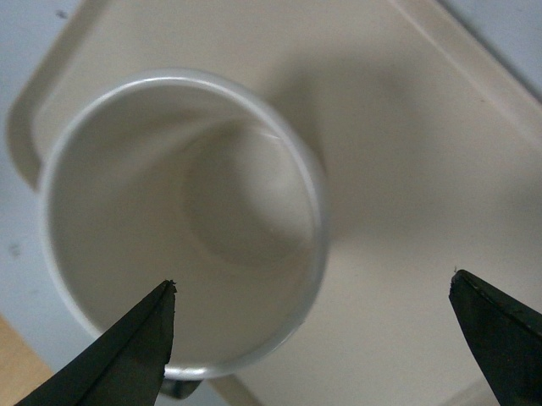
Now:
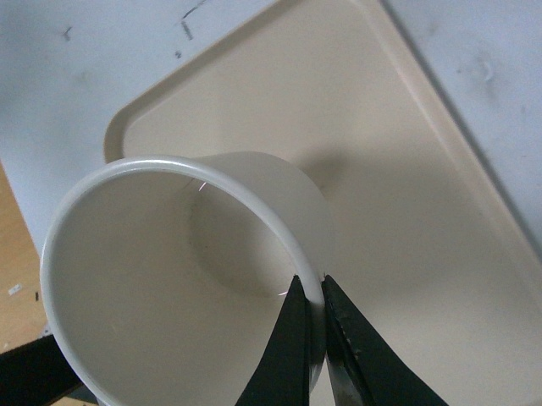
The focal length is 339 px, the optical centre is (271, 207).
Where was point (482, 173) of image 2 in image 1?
[471, 47]
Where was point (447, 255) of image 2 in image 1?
[452, 163]
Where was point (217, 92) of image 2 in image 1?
[122, 47]
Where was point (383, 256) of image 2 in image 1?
[376, 187]
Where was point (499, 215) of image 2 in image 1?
[503, 95]
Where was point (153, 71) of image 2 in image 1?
[38, 44]
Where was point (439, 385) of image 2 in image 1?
hidden
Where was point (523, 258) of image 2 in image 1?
out of view
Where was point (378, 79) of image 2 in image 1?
out of view
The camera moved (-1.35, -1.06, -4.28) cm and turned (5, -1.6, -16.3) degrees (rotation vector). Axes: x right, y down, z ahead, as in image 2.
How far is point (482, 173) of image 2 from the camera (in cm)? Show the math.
Match in image 1: (471, 47)
Lens distortion: small
With the camera's turn undone = (471, 47) rotated by (-5, 1.6, 16.3) degrees = (510, 141)
Disparity in y = 141 - 173 = -32 px
Pixels from centre = 141 - 207 = -66 px
Depth = (focal length * move down - pixels from centre * move ahead) / disparity = (339 * (-1.06) - (-66) * (-4.28)) / (-32) = (-359.34 - 282.48) / (-32) = -641.82 / (-32) = 20.1 cm
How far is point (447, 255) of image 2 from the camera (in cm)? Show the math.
Match in image 1: (452, 163)
Lens distortion: small
With the camera's turn undone = (452, 163) rotated by (-5, 1.6, 16.3) degrees = (465, 247)
Disparity in x = 465 - 447 = 18 px
Pixels from centre = 465 - 271 = 194 px
Depth = (focal length * move right - pixels from centre * move ahead) / disparity = (339 * (-1.35) - 194 * (-4.28)) / 18 = (-457.65 - (-830.32)) / 18 = 372.67 / 18 = 20.7 cm
